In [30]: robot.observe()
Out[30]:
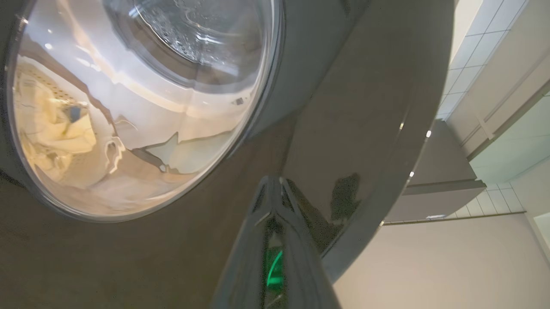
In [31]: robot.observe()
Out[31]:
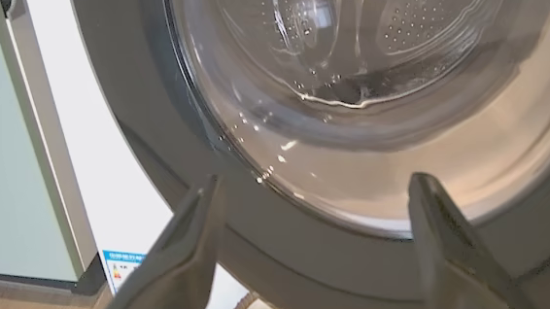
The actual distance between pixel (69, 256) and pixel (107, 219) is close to 10.4 centimetres.
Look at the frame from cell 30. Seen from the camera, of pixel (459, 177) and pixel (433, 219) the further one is pixel (433, 219).
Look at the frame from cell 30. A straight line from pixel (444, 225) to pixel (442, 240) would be 8.5 centimetres long.
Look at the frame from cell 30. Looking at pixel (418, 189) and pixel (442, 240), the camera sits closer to pixel (418, 189).
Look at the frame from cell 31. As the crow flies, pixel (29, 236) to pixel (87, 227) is 8.5 centimetres.
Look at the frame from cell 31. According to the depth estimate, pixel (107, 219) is 59.9 centimetres from the camera.
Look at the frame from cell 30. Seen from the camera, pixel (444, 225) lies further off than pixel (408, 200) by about 18.4 centimetres.
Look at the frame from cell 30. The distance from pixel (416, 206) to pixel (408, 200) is 9.5 centimetres.
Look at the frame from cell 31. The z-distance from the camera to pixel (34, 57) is 50.5 centimetres.
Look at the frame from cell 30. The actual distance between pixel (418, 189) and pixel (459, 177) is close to 23.3 centimetres.
